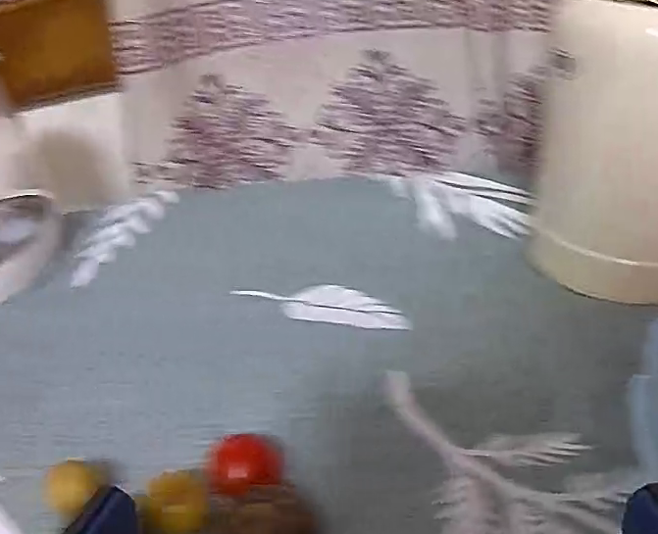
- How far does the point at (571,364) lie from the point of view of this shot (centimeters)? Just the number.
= 29.3
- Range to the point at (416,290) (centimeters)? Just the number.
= 36.5
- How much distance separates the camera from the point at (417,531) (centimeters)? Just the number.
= 21.3
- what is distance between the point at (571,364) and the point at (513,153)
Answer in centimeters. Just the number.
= 33.8
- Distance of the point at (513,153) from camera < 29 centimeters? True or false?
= False.
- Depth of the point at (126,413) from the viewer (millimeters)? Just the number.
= 287
